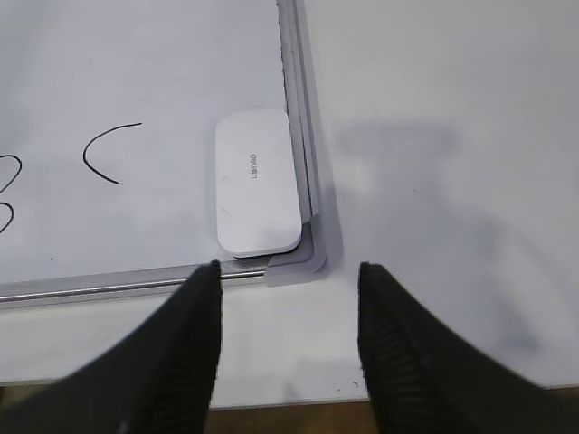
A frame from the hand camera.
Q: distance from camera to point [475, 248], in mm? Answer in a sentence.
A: The range from the camera to point [475, 248] is 340 millimeters.
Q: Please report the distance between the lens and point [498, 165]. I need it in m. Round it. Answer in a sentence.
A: Along the camera's viewing axis, point [498, 165] is 0.37 meters out.
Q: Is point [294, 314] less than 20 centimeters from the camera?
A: No.
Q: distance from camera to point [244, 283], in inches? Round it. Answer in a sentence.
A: The camera sees point [244, 283] at a depth of 13 inches.
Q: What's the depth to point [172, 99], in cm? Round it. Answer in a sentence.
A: Along the camera's viewing axis, point [172, 99] is 43 centimeters out.
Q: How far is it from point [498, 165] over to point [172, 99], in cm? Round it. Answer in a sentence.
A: The distance from point [498, 165] to point [172, 99] is 30 centimeters.
